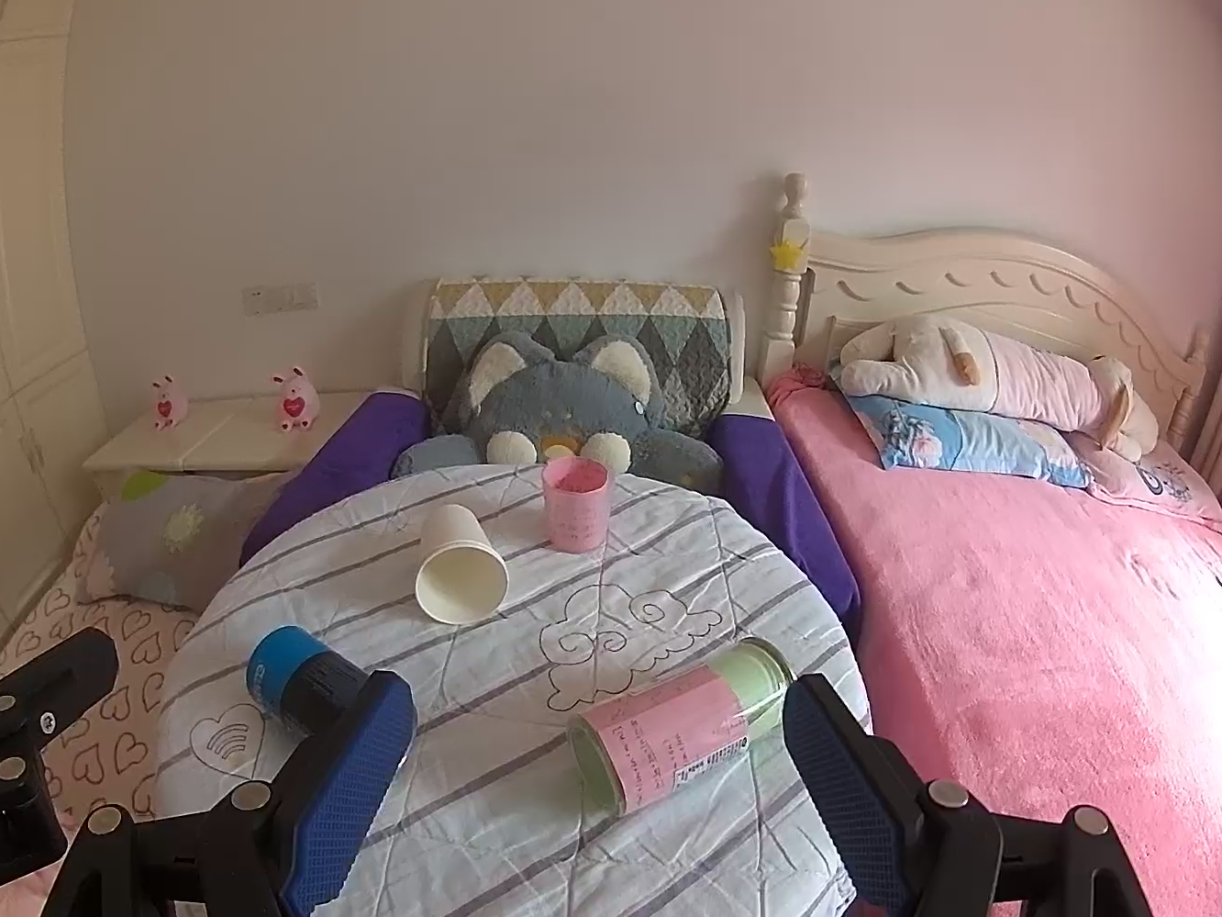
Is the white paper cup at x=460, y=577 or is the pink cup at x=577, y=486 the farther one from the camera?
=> The pink cup is further away.
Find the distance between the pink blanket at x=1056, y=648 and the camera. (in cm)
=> Close to 60.7 centimeters.
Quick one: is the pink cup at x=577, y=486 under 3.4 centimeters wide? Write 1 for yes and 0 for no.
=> 0
